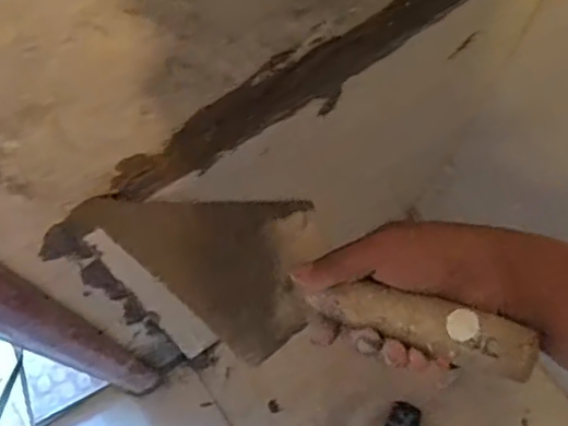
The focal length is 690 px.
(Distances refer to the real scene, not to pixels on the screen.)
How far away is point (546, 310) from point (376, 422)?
3.409ft

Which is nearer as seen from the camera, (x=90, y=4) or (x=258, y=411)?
(x=90, y=4)

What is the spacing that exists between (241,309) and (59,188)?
0.565ft

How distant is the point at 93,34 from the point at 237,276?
0.209 m

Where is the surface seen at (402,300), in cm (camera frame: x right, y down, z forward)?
(7.2, 5.4, 42.4)

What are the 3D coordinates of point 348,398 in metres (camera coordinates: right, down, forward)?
(0.130, 0.371, 1.390)

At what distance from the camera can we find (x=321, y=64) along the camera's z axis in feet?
2.085

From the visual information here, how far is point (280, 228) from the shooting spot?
0.529 metres

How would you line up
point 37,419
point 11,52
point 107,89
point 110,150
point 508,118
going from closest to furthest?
point 11,52 < point 107,89 < point 110,150 < point 508,118 < point 37,419

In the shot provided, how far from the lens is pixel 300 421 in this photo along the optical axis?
138.8 centimetres

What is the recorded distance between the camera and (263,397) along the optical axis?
1.399m

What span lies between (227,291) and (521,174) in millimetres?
767

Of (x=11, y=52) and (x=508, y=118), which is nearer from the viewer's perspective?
(x=11, y=52)

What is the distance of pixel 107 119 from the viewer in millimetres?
501

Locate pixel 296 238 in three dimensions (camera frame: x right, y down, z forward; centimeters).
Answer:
(1.0, 2.0, 53.0)

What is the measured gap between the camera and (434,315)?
0.415 meters

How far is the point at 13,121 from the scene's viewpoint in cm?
42.1

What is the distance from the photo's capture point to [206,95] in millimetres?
560

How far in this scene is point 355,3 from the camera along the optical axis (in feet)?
1.941

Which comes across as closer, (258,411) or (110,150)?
(110,150)

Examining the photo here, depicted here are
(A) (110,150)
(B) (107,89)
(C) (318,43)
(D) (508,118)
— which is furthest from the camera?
(D) (508,118)

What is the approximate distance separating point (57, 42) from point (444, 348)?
28.4 centimetres

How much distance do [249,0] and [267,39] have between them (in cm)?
6.5
